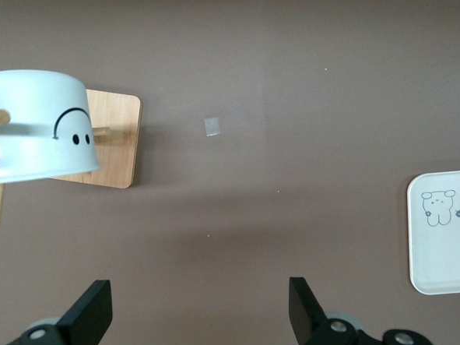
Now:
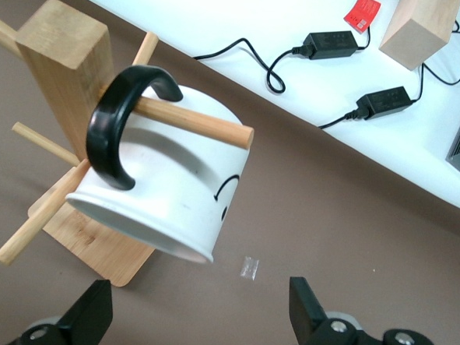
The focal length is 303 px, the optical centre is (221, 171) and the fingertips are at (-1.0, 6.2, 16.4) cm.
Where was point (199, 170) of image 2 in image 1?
[28, 131]
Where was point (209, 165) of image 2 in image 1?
[33, 123]
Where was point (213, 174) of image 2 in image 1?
[40, 126]
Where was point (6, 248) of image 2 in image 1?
out of view
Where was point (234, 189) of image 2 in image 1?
[73, 119]
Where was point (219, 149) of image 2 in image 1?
[34, 107]
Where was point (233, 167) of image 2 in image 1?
[57, 109]
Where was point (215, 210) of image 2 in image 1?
[61, 144]
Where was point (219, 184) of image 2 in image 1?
[51, 129]
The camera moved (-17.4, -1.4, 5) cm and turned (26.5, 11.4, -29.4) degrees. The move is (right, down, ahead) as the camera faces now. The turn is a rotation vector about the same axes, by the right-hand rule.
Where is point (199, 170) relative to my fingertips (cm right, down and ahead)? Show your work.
In image 1: (28, 131)
Lens distortion: small
Without the rotation = (28, 131) rotated by (-26.5, -11.4, 29.4) degrees = (-44, 153)
Parallax in x = -44 - 199 = -243 px
Pixels from centre = -44 - 221 = -265 px
Depth = (focal length * move right - pixels from centre * move ahead) / parallax = (303 * (-17.4) - (-265) * 5) / (-243) = (-5272.2 - (-1325)) / (-243) = -3947.2 / (-243) = 16.2 cm
Right of the camera = (x - centre x) * depth / focal length = (199 - 221) * 16.2 / 303 = -1.2 cm
Down from the camera = (y - centre y) * depth / focal length = (170 - 171) * 16.2 / 303 = -0.1 cm
Offset = (right, down, depth) - fingertips = (-1.2, -0.1, 16.2) - (-1.0, 6.2, 16.4) = (-0.2, -6.3, -0.2) cm
Between the fingers? no
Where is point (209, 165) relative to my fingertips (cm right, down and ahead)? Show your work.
In image 1: (33, 123)
Lens distortion: small
Without the rotation = (33, 123) rotated by (-26.5, -11.4, 29.4) degrees = (-31, 149)
Parallax in x = -31 - 209 = -240 px
Pixels from centre = -31 - 221 = -252 px
Depth = (focal length * move right - pixels from centre * move ahead) / parallax = (303 * (-17.4) - (-252) * 5) / (-240) = (-5272.2 - (-1260)) / (-240) = -4012.2 / (-240) = 16.7 cm
Right of the camera = (x - centre x) * depth / focal length = (209 - 221) * 16.7 / 303 = -0.7 cm
Down from the camera = (y - centre y) * depth / focal length = (165 - 171) * 16.7 / 303 = -0.3 cm
Offset = (right, down, depth) - fingertips = (-0.7, -0.3, 16.7) - (-1.0, 6.2, 16.4) = (0.3, -6.5, 0.3) cm
Between the fingers? no
